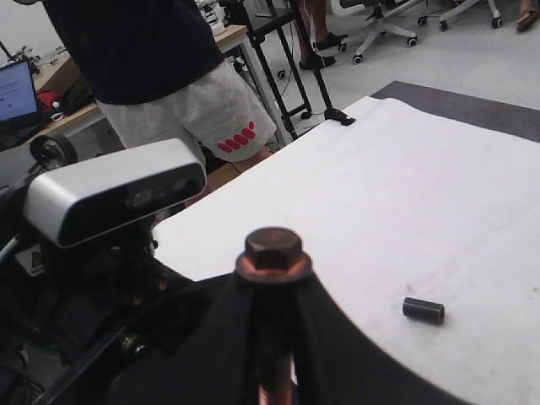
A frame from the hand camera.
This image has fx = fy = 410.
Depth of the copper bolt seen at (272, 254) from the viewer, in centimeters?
10.4 centimeters or so.
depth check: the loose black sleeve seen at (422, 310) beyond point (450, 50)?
Nope
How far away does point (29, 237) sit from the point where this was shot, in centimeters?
18.0 centimeters.
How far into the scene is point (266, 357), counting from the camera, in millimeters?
Point (266, 357) sits about 110 millimeters away.
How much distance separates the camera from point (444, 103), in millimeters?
Estimated at 646 millimeters.
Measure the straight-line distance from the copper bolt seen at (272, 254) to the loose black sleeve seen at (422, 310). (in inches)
roughly 12.8 inches
